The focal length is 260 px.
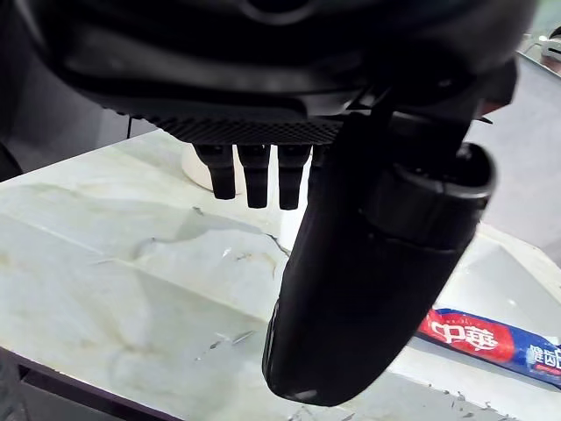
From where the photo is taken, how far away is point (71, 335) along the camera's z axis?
0.17 meters

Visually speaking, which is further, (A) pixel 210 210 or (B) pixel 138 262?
(A) pixel 210 210

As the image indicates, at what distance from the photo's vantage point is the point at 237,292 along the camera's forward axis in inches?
6.82

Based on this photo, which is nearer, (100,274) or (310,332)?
(310,332)

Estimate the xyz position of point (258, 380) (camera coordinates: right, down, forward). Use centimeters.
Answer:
(-2.4, 10.6, 18.0)

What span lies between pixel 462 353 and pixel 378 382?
3.19 inches

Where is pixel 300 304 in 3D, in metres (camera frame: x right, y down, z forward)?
(0.001, 0.018, 0.058)

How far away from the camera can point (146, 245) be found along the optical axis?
0.556 feet

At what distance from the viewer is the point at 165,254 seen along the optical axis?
171mm

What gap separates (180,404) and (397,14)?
244 millimetres

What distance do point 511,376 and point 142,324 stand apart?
0.891ft

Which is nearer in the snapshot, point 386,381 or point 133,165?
point 386,381

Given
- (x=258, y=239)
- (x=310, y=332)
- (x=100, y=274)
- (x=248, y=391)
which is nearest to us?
(x=310, y=332)

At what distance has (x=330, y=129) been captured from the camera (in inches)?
2.67

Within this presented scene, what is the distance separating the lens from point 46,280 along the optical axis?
6.07 inches

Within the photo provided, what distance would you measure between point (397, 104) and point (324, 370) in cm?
6.4

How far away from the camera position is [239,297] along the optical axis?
17.1cm

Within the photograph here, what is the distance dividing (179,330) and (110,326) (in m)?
0.04

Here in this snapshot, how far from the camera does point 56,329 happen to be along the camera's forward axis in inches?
6.69

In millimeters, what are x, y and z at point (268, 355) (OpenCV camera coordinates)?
(-7, 39, 79)

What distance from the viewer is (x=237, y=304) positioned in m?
0.17

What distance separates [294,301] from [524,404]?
237 mm

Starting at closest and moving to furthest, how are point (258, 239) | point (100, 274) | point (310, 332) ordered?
point (310, 332), point (100, 274), point (258, 239)
